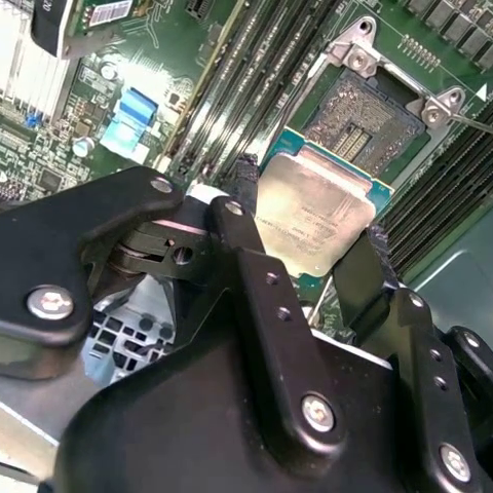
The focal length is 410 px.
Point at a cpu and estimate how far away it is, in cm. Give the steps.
Pixel: (325, 200)
Endpoints: (257, 181), (355, 239)
Size in pixels = sqrt((355 - 257)^2 + (239 - 181)^2) = 114 px
Actual size: about 4.2 cm
Depth = focal length * actual size / size in pixels = 410 * 4.2 / 114 = 15.1 cm
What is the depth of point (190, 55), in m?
0.194
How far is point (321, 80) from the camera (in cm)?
19.5
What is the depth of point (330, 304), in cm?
27.9
